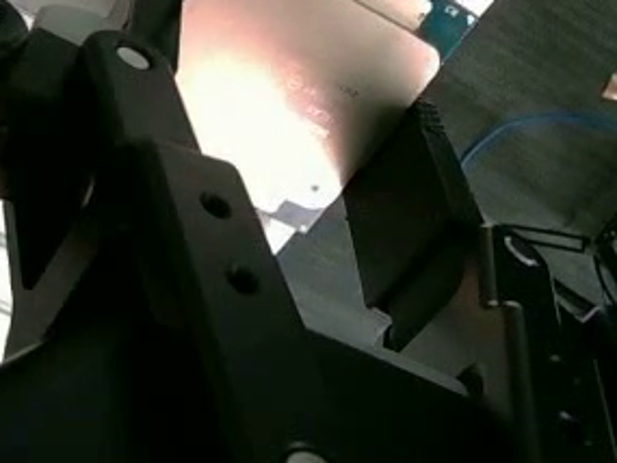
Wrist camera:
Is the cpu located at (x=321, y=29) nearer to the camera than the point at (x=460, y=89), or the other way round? the cpu located at (x=321, y=29)
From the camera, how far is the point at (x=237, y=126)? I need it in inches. approx. 5.9 in
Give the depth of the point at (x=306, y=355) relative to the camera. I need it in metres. approx. 0.078 m
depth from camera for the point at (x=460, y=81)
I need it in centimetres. approx. 133.0 cm
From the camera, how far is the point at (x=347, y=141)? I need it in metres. approx. 0.154 m
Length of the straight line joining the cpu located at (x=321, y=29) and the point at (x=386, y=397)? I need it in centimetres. approx. 7.3 cm
